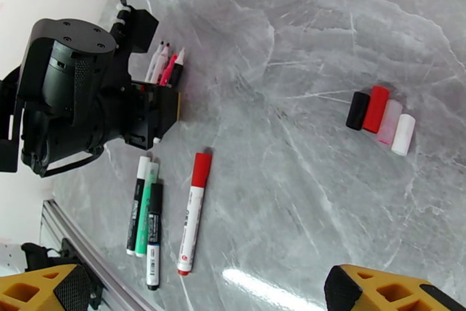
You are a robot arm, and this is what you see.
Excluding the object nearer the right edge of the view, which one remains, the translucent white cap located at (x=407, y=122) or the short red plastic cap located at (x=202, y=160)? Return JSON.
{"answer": "the short red plastic cap"}
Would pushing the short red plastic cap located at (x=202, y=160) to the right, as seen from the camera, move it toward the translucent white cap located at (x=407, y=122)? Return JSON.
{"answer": "yes"}
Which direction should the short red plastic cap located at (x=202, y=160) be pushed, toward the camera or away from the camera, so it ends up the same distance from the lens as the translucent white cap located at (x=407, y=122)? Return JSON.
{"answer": "toward the camera"}
